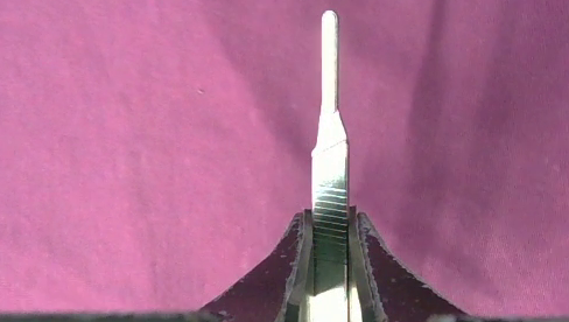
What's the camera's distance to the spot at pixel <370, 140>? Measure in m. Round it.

0.17 meters

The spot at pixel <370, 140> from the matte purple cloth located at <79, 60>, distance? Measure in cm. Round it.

11 centimeters

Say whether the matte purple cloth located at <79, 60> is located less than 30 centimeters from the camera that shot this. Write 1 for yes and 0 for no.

1

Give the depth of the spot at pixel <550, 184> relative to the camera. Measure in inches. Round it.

6 inches

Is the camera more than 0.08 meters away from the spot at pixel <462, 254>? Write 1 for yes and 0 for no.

1

